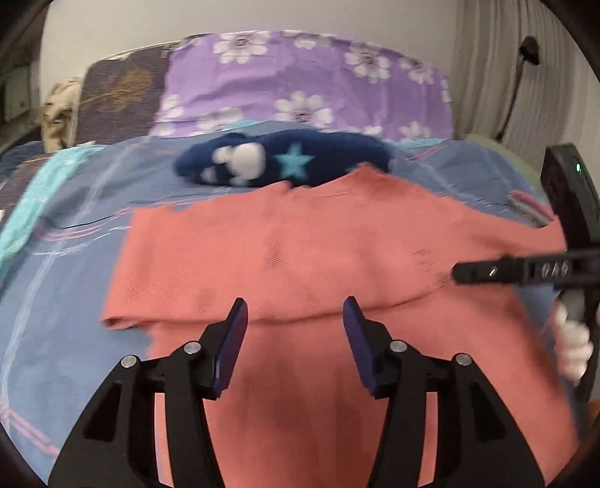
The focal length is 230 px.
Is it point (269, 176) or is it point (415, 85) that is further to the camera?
point (415, 85)

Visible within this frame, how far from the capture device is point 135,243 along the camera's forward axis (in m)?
0.19

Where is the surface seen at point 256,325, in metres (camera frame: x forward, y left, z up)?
(0.144, 0.026, -0.055)

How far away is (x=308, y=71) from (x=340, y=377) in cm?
104.7

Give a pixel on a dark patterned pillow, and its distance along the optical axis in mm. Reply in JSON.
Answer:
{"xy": [124, 101], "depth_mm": 661}

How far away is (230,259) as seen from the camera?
18.7cm

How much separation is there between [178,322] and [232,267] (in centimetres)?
6.3

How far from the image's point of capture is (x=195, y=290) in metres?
0.16

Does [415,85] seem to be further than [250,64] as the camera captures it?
Yes

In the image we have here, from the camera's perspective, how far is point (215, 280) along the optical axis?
16.9cm

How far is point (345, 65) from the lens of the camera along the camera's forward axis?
0.79 m

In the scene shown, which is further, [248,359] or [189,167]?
[189,167]

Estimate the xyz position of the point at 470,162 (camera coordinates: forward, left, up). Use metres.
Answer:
(0.602, -0.624, 0.286)

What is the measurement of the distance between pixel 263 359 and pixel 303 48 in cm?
111.9

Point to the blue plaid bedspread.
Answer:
(64,285)

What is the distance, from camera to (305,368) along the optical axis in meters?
0.12

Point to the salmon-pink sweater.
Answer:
(338, 255)

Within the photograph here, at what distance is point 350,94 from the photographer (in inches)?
32.74

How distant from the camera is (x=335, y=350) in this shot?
0.435 feet

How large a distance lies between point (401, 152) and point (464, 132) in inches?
36.04
